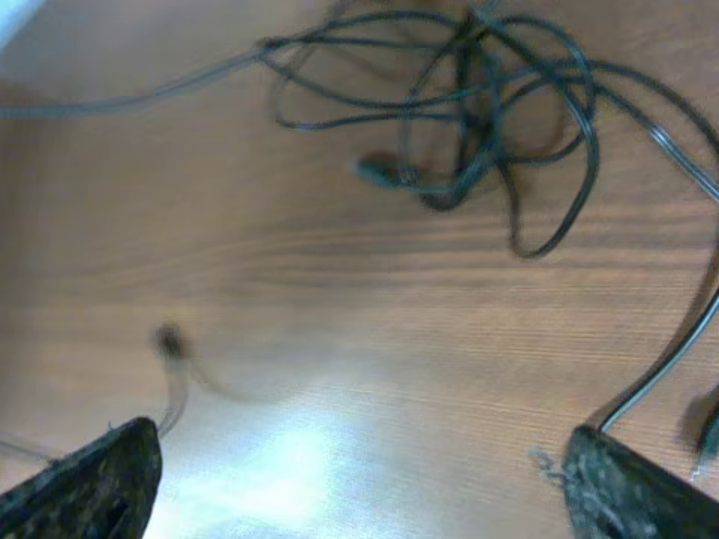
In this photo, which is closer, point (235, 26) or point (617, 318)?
point (617, 318)

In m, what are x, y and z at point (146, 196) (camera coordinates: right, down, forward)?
(-0.210, -0.072, 0.480)

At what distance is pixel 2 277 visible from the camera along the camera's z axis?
30.00 inches

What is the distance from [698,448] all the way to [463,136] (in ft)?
0.59

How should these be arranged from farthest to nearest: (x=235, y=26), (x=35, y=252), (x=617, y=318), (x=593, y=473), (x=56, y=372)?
(x=35, y=252) → (x=56, y=372) → (x=235, y=26) → (x=617, y=318) → (x=593, y=473)

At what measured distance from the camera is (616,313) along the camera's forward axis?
0.21 meters

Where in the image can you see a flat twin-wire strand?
[701,321]

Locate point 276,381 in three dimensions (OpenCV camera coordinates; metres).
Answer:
(-0.061, 0.082, 0.357)

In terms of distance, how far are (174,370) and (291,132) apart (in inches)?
9.62

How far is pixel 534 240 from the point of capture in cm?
23.9

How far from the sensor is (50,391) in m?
0.63

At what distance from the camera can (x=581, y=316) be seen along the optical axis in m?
0.22

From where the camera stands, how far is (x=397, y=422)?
0.947 feet

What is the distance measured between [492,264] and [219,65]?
0.29 metres

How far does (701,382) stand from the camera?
0.19 metres

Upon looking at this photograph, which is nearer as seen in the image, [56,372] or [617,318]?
[617,318]

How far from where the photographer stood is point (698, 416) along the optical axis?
195mm

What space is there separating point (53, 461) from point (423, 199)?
62.4 centimetres
